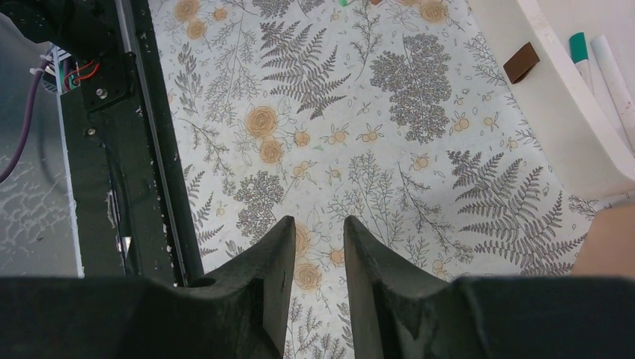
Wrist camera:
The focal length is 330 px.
Tell me the along-axis distance from the gripper's tips to the teal-capped marker at (576, 40). Reply in plain English. -> 0.229 metres ahead.
Which way is the teal-capped marker at (576, 40) from the fingertips, left or right, and how far? Reply in plain English. -> About 0.253 metres right, I think.
